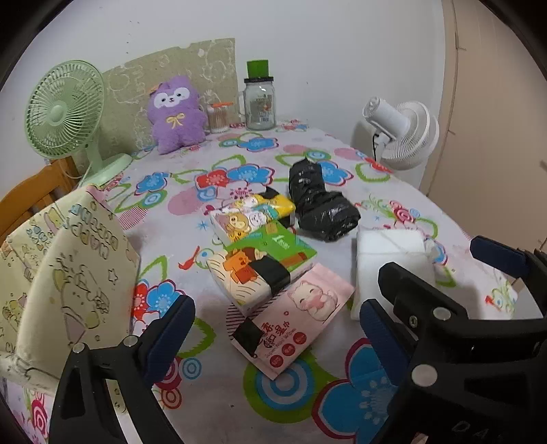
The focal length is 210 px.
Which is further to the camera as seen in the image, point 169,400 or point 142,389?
point 169,400

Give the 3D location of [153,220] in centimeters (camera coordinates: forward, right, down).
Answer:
(23.2, -15.3, -2.3)

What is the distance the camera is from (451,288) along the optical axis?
0.144m

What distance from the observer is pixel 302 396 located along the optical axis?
0.102 metres

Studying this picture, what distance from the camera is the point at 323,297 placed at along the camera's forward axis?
0.145m

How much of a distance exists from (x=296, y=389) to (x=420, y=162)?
72.3cm

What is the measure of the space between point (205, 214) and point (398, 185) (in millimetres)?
274

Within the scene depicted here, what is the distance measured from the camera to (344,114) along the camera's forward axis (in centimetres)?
65.3

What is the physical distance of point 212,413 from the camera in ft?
0.307

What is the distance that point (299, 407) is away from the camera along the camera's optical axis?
97 mm

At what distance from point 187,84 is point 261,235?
1.627 feet

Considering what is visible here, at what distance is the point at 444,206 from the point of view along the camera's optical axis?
3.016ft

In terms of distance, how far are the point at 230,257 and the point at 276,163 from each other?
217 mm

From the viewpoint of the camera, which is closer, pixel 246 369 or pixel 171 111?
pixel 246 369

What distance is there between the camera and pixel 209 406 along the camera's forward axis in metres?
0.097

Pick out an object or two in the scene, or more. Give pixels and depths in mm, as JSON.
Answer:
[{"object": "white fan", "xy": [403, 133], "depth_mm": 550}, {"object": "green lid", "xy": [258, 69], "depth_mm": 366}, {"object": "yellow cartoon tissue pack", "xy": [250, 215], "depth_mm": 187}, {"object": "orange-and-green tissue pack", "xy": [260, 270], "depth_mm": 144}, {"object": "purple plush", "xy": [176, 114], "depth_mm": 379}, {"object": "cotton-swab jar", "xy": [219, 118], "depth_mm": 461}]

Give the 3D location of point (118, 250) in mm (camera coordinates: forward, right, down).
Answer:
(142, -133, 10)
